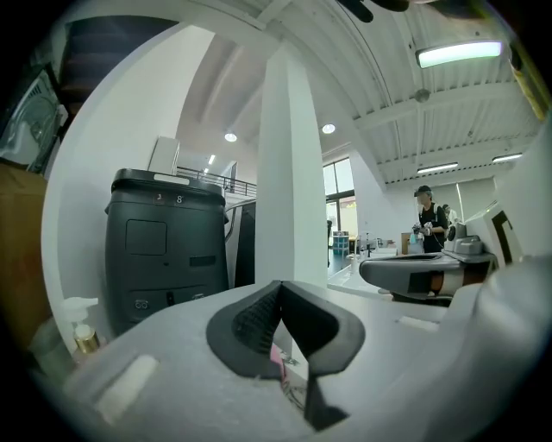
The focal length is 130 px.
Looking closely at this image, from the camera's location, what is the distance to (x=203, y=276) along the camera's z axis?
0.482 metres

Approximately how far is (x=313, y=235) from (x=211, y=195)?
0.454m

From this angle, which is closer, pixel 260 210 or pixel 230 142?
pixel 260 210

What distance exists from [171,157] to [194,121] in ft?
14.241

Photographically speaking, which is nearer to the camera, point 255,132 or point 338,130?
point 338,130

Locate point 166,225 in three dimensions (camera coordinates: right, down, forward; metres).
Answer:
(-0.413, 0.022, 0.399)

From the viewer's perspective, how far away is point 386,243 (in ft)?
12.890

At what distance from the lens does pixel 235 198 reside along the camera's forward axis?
5.048 m

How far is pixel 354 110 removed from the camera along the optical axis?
141.3 centimetres

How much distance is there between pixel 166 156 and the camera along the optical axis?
3.653 ft

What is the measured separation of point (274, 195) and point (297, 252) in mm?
219

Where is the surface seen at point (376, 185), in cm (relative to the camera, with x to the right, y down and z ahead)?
(383.8, -135.1, 430.0)

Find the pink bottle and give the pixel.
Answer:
[279,362]

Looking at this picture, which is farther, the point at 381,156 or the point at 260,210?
the point at 381,156

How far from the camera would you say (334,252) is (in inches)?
175.09

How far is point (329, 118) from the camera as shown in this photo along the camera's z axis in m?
3.497

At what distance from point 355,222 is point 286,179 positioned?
5.446 m

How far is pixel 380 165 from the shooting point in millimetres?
2771
